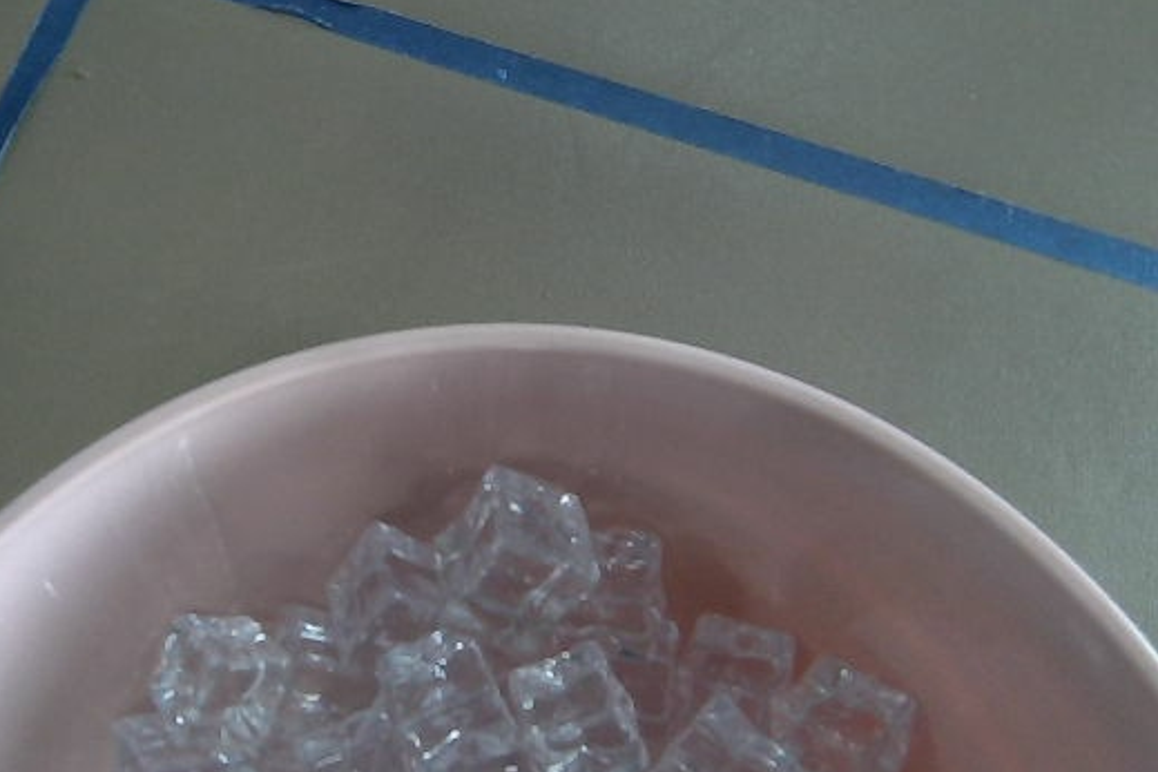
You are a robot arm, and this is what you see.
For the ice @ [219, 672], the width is 2 cm.
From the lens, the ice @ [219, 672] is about 19 cm away.
